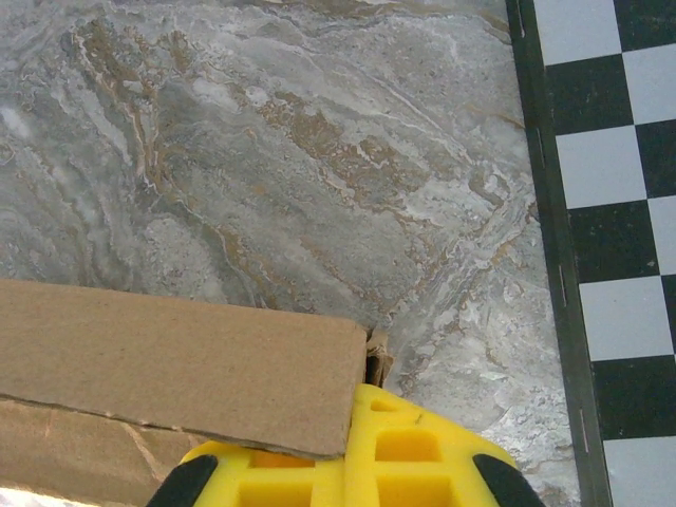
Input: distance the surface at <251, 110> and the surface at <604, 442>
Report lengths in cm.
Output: 28.5 centimetres
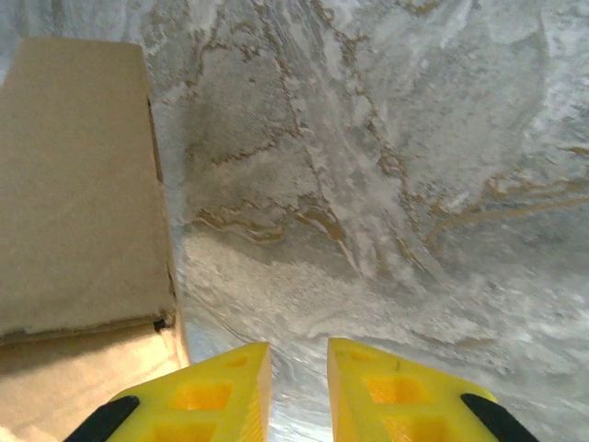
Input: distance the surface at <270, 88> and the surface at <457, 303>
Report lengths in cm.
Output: 12.5 centimetres
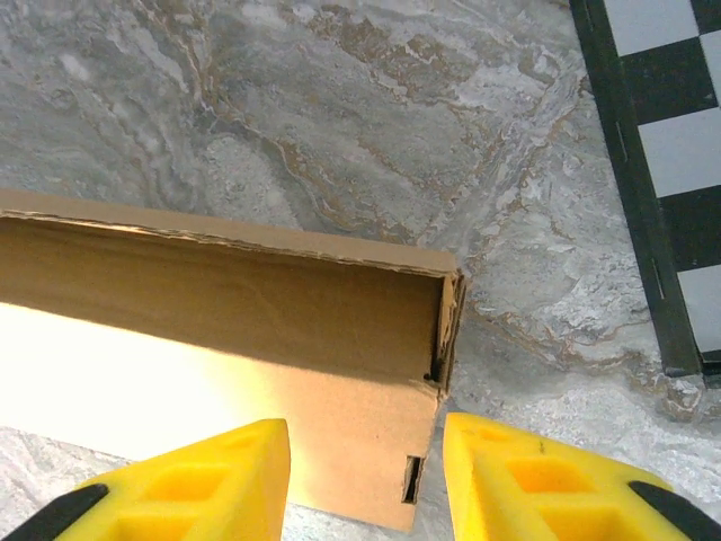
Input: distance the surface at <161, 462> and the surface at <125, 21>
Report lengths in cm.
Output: 37.8 centimetres
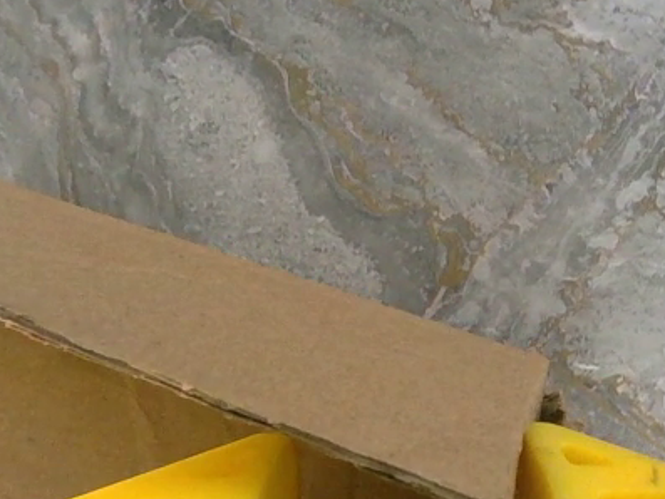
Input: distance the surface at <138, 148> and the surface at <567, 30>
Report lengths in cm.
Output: 19.4 centimetres
